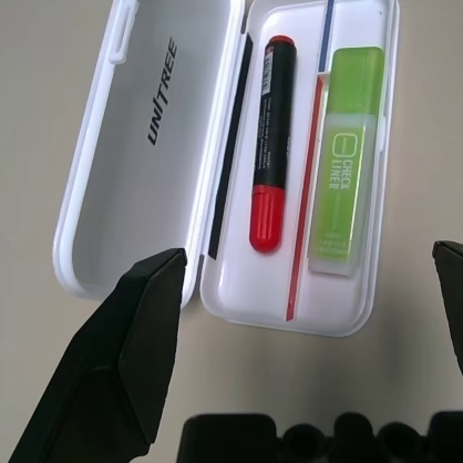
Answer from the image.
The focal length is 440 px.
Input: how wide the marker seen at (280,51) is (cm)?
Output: 1.7 centimetres
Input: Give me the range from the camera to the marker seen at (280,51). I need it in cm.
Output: 24.7 centimetres
